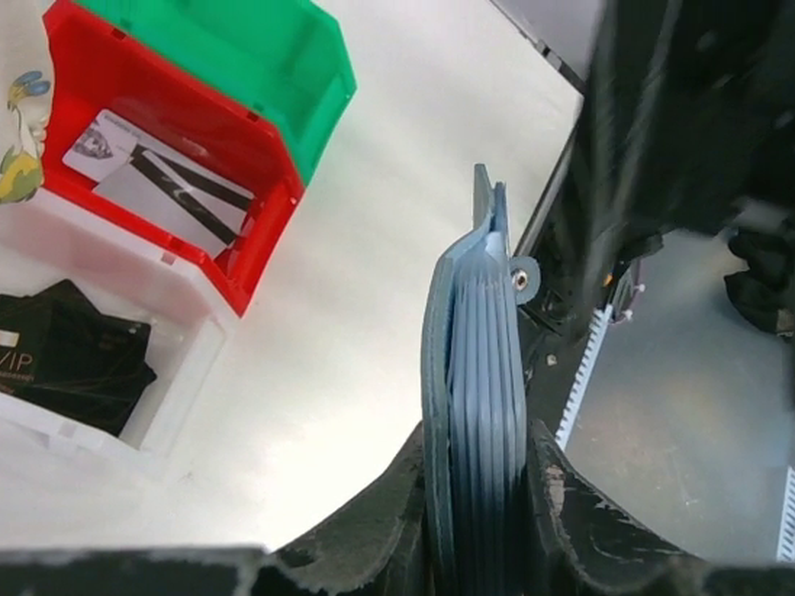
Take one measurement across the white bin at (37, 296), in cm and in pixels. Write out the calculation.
Actual span ≈ 15.4 cm
Endpoints: (2, 455), (59, 199)
Span in the image = √((59 - 2)² + (455 - 199)²) = 262 px
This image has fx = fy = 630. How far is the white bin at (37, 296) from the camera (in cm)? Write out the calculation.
Depth = focal length · actual span / span in the image = 630 · 15.4 / 262 = 37.0 cm
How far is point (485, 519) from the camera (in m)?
0.103
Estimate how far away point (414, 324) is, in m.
0.552
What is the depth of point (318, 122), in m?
0.499
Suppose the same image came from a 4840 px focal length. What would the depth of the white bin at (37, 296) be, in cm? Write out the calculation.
Depth = focal length · actual span / span in the image = 4840 · 15.4 / 262 = 284.5 cm
